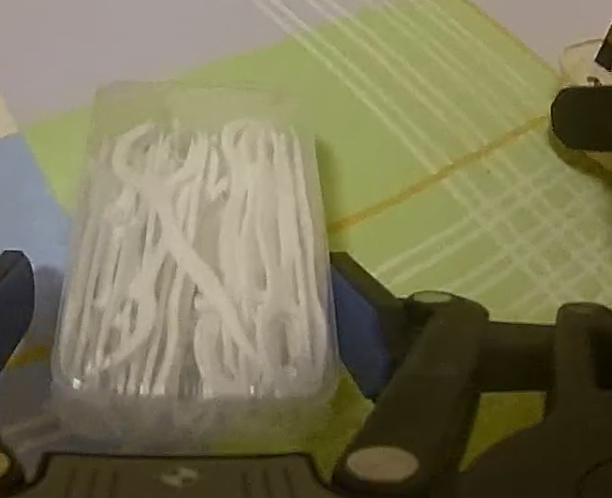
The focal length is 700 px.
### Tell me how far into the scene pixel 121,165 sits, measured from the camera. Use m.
0.148 metres

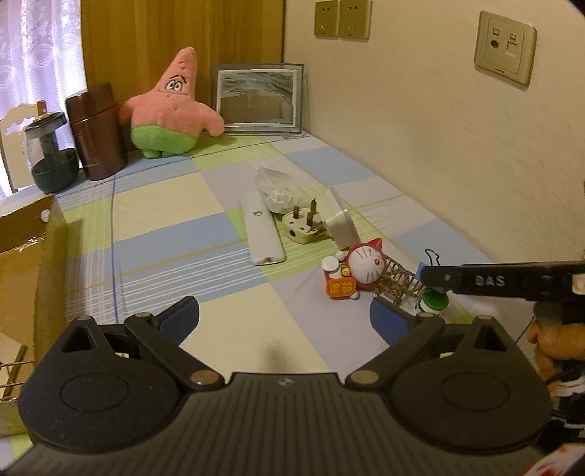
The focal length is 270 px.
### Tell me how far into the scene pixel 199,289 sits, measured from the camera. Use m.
0.281 metres

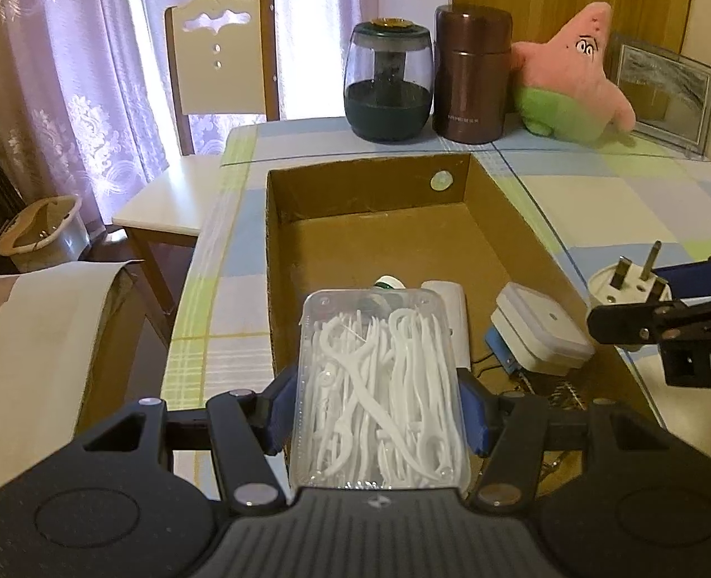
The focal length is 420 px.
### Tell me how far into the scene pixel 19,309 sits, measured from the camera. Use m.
0.713 metres

